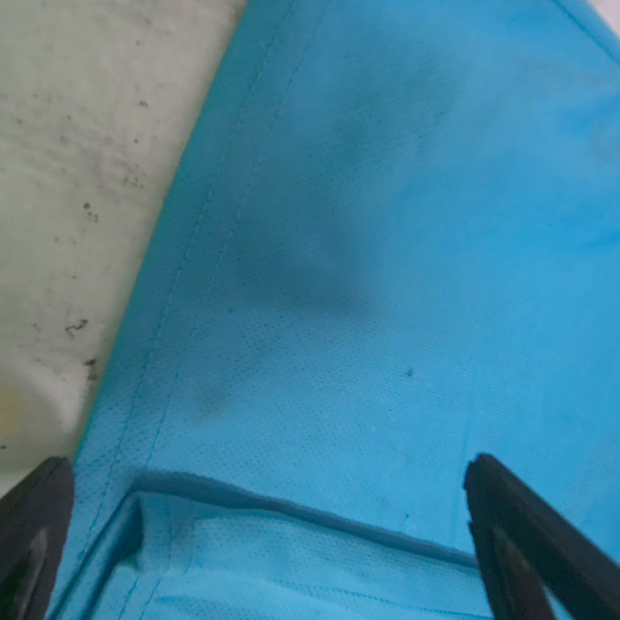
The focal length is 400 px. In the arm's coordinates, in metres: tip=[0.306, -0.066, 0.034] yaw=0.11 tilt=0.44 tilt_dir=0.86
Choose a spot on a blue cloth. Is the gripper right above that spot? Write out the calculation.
Blue cloth: pixel (467, 254)
Spot straight below the gripper: (241, 429)
Offset right in the picture ≈ 0.074 m
Offset up in the picture ≈ 0.043 m
Picture right, in the arm's axes = (cos(yaw), sin(yaw)) = (cos(0.11), sin(0.11)) = (0.994, 0.110)
Picture up, in the arm's axes = (-sin(yaw), cos(yaw)) = (-0.110, 0.994)
Move = offset right × picture right + offset up × picture up = 0.074 × (0.994, 0.110) + 0.043 × (-0.110, 0.994) = (0.069, 0.051) m
Target = tip + move = (0.306, -0.066) + (0.069, 0.051) = (0.375, -0.015) m
Length of the move = √(0.069² + 0.051²) = 0.086 m
Lined up (within 0.02 m)? 0.086 ≥ 0.02, so no
